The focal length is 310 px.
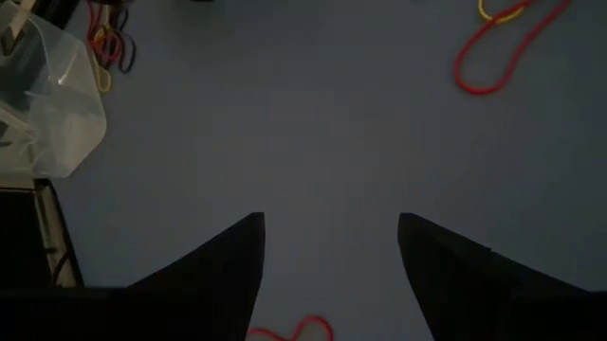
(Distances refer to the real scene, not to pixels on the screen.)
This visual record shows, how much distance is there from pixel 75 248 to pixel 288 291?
0.325m

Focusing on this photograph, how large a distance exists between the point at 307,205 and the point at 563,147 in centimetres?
16.1

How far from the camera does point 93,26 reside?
16.74 inches

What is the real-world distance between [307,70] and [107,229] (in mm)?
303

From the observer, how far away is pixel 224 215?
0.278m

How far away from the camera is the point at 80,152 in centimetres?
40.6

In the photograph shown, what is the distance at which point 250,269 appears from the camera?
8.6cm

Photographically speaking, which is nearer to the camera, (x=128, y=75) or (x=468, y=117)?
(x=468, y=117)

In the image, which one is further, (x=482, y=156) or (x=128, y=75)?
(x=128, y=75)

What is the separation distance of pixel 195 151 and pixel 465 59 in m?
0.243

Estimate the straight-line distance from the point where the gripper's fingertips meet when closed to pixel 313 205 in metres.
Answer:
0.127

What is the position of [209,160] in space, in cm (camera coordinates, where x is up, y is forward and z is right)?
(1.1, 29.4, -9.2)

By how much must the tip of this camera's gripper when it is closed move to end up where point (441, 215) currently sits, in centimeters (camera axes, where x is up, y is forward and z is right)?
(-0.9, 8.2, 7.4)

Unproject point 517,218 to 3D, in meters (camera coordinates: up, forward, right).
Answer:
(-0.026, 0.173, 0.119)

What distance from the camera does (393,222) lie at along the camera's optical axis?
0.206m

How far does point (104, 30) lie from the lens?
406mm

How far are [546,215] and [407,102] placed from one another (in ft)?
0.340

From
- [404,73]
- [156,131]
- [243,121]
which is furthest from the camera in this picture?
[156,131]

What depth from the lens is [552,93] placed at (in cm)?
17.1

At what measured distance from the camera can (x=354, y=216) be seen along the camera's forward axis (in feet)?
0.718

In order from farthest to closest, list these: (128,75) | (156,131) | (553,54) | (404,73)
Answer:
1. (128,75)
2. (156,131)
3. (404,73)
4. (553,54)

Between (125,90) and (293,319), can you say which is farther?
(125,90)

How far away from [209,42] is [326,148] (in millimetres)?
179

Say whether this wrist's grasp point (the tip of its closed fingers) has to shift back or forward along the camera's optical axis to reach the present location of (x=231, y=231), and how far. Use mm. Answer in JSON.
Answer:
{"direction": "back", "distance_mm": 22}

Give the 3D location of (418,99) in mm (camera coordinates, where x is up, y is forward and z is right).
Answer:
(48, 206, 76)

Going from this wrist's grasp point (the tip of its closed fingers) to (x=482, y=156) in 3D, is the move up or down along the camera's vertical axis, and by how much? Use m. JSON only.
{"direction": "up", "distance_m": 0.028}

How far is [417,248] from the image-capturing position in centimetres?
9.1
